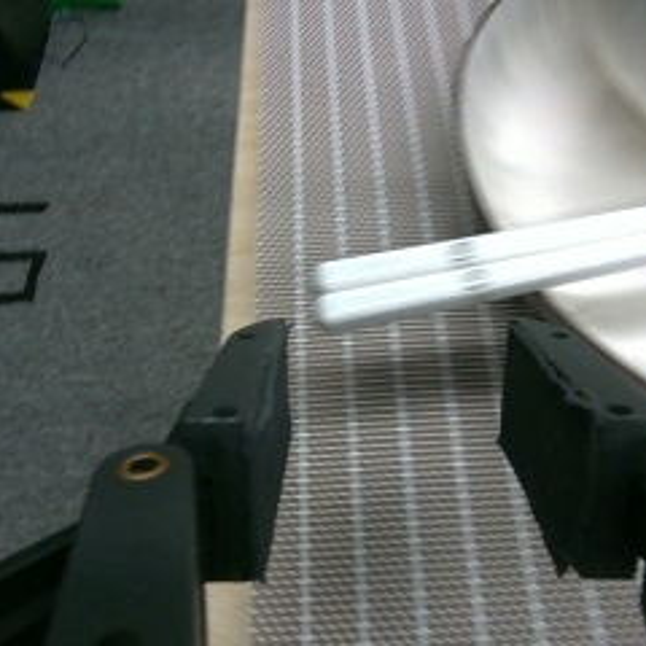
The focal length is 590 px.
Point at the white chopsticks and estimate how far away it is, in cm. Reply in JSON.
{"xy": [590, 248], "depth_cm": 12.5}
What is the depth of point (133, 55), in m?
1.182
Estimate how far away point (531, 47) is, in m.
0.182
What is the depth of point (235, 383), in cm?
8.3
